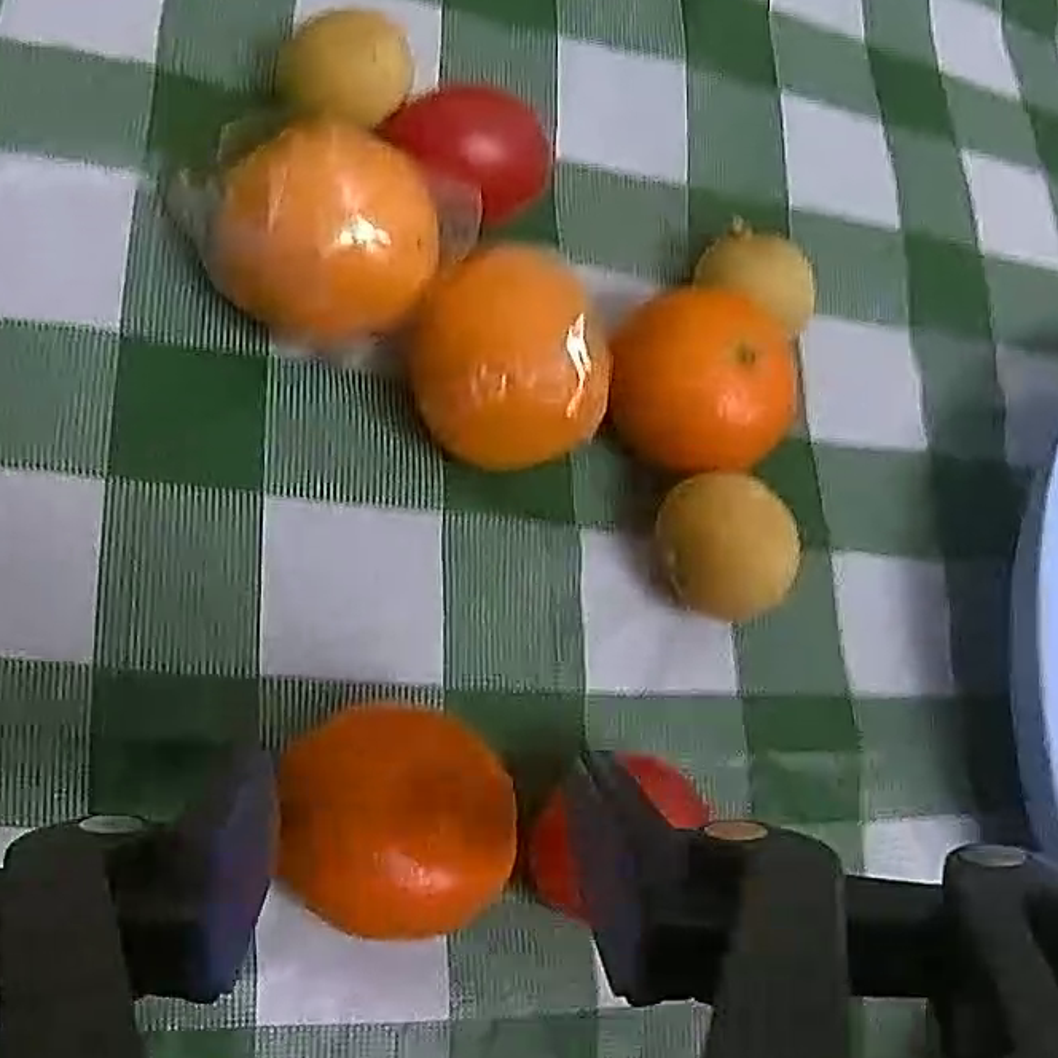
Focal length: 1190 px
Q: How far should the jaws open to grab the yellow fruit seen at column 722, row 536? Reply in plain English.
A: Best guess: 2.7cm.
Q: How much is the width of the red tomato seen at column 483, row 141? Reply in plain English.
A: My estimate is 2.9cm.
